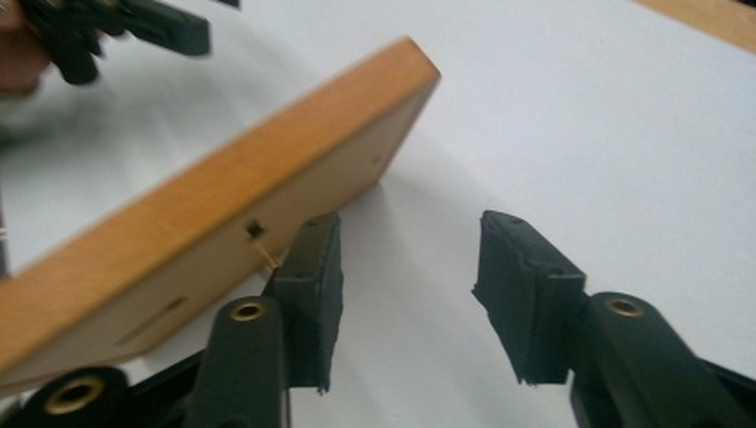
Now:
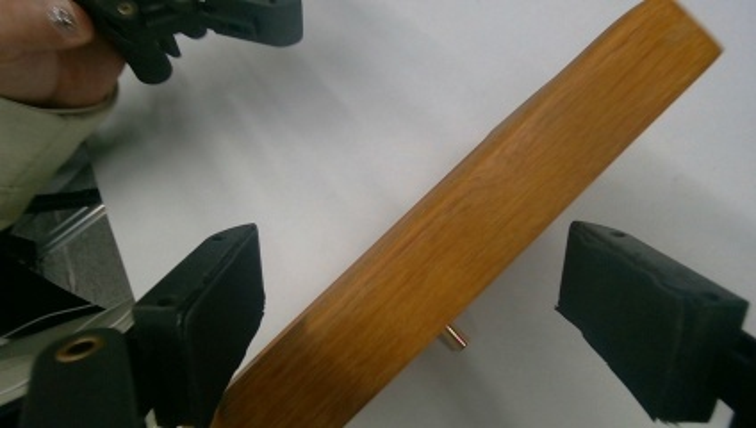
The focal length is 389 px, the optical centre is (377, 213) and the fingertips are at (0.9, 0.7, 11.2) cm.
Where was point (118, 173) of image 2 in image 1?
[21, 166]
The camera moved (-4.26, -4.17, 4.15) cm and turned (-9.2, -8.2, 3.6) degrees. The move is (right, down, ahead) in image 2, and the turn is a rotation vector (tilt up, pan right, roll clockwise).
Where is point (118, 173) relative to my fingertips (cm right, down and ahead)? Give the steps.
In image 1: (21, 166)
Lens distortion: small
Without the rotation = (21, 166) rotated by (9.2, 8.2, -3.6) degrees = (101, 129)
Shift in y = 129 - 173 = -44 px
Pixels from centre = 129 - 213 = -84 px
Depth = (focal length × move down - pixels from centre × move ahead) / shift = (389 × (-4.17) - (-84) × 4.15) / (-44) = (-1622.13 - (-348.6)) / (-44) = -1273.53 / (-44) = 28.9 cm
Right of the camera ≈ -19.4 cm
Down from the camera ≈ -3.0 cm
From the fingertips = (right, down, depth) - fingertips = (-19.4, -3.0, 28.9) - (0.9, 0.7, 11.2) = (-20.3, -3.7, 17.7) cm
Is that point where the fingertips would close? no
